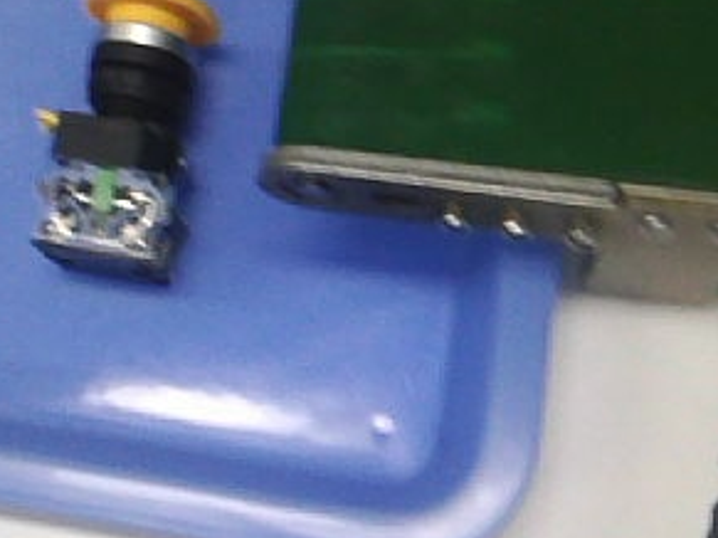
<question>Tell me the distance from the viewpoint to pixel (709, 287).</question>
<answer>About 31.4 centimeters from the camera.</answer>
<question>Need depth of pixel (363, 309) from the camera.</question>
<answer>33.5 centimeters, roughly.</answer>
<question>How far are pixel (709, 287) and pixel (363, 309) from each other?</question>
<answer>Straight line: 9.0 centimeters.</answer>
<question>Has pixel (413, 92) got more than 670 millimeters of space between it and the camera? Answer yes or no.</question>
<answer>No</answer>
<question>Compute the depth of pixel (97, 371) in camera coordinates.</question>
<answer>The camera is 33.3 centimeters from pixel (97, 371).</answer>
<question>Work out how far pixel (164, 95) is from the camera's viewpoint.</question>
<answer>It's 32.7 centimeters away.</answer>
